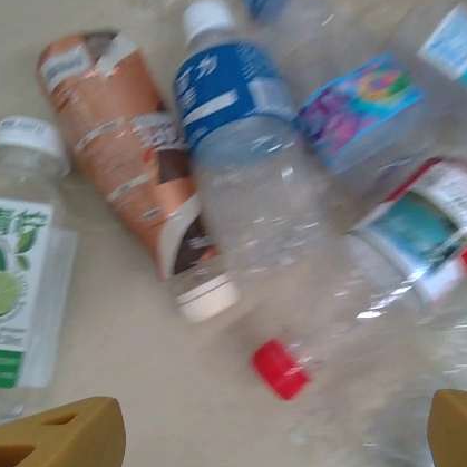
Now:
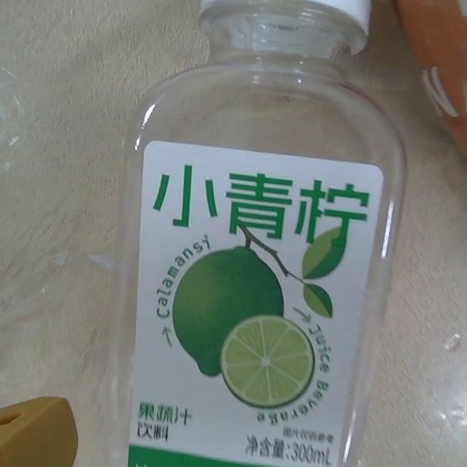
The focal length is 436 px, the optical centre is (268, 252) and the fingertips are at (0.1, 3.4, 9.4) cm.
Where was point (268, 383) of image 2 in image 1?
out of view
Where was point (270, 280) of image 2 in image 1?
[0, 254]
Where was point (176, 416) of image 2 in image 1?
out of view
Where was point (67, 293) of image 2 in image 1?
out of view
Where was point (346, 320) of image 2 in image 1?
[34, 271]
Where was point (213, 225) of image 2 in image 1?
out of view
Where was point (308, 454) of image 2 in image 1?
[11, 340]
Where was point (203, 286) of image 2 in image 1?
out of view
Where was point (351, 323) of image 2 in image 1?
[36, 273]
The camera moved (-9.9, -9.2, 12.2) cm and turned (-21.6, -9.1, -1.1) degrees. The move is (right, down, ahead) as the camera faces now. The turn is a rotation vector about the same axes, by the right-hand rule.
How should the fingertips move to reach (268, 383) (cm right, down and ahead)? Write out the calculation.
In image 1: out of view, so can't triangulate
Depth ~ 10.2 cm
Right of the camera = (x - centre x) * depth / focal length = (268 - 268) * 10.2 / 436 = 0.0 cm
Down from the camera = (y - centre y) * depth / focal length = (383 - 252) * 10.2 / 436 = 3.1 cm
From the fingertips = (right, down, depth) - fingertips = (0.0, 3.1, 10.2) - (0.1, 3.4, 9.4) = (-0.1, -0.3, 0.8) cm
Between the fingers? maybe
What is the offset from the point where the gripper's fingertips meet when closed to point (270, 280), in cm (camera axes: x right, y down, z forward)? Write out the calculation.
In image 1: (0, 254)
Lens distortion: small
With the camera's turn undone = (0, 254) rotated by (21.6, 9.1, 1.1) degrees = (75, 84)
Disparity in y = 84 - 280 = -196 px
Pixels from centre = 84 - 252 = -168 px
Depth = (focal length * move down - pixels from centre * move ahead) / disparity = (436 * (-9.2) - (-168) * 12.2) / (-196) = (-4011.2 - (-2049.6)) / (-196) = -1961.6 / (-196) = 10.0 cm
Right of the camera = (x - centre x) * depth / focal length = (270 - 268) * 10.0 / 436 = 0.0 cm
Down from the camera = (y - centre y) * depth / focal length = (280 - 252) * 10.0 / 436 = 0.6 cm
From the fingertips = (right, down, depth) - fingertips = (0.0, 0.6, 10.0) - (0.1, 3.4, 9.4) = (-0.1, -2.8, 0.6) cm
Between the fingers? no
